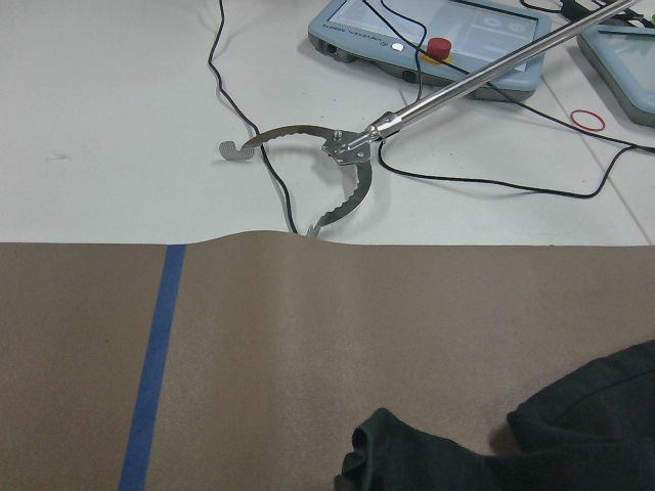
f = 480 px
Of the surface at (181, 371) and the surface at (591, 268), the lower depth value goes to the surface at (181, 371).
Of the surface at (199, 54) and the surface at (357, 417), the lower depth value goes to the surface at (357, 417).
Of the surface at (131, 201) and the surface at (254, 15), the lower depth value goes to the surface at (131, 201).
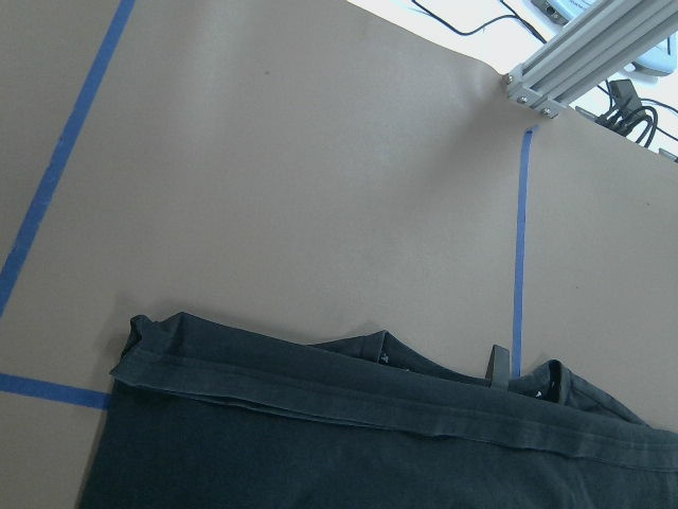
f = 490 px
Of the surface at (127, 158) and the surface at (286, 135), the lower depth value goes to the surface at (127, 158).
Of the surface at (394, 207) and the surface at (121, 335), the lower depth value goes to the surface at (121, 335).
